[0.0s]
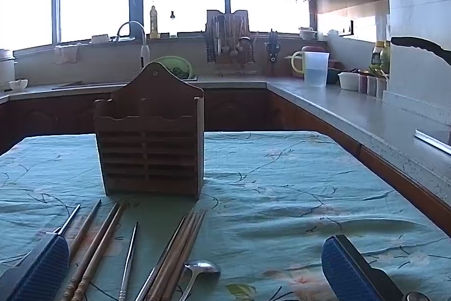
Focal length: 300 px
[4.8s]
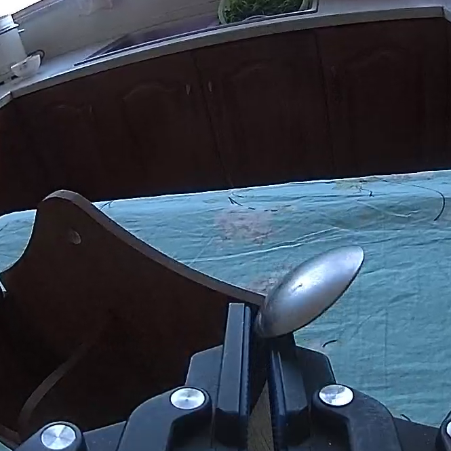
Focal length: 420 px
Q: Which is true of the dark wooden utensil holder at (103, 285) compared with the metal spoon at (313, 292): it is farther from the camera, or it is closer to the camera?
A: farther
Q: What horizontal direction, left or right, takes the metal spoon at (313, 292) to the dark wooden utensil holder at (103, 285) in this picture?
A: left
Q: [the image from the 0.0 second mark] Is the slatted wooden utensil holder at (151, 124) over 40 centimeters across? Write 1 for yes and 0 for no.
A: 0
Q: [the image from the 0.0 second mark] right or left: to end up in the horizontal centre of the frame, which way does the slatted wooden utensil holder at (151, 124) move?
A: right
